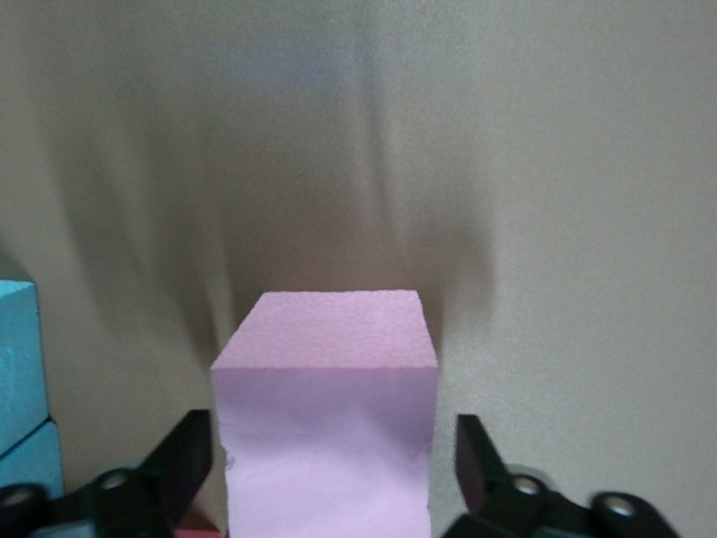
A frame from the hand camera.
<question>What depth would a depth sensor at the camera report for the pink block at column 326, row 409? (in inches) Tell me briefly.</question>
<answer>Depth: 4 in.</answer>
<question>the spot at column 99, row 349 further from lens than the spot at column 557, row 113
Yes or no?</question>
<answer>yes</answer>
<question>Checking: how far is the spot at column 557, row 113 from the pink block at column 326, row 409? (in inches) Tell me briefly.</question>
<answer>About 5 in apart.</answer>
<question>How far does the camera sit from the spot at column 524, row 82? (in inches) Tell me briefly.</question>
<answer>It's about 6 in away.</answer>
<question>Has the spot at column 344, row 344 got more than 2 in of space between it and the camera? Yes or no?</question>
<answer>yes</answer>
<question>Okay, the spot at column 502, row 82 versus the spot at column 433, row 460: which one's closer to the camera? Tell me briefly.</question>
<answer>The spot at column 502, row 82 is closer to the camera.</answer>
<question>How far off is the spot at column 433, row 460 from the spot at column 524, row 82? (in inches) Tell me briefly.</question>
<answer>I'd say 6 in.</answer>
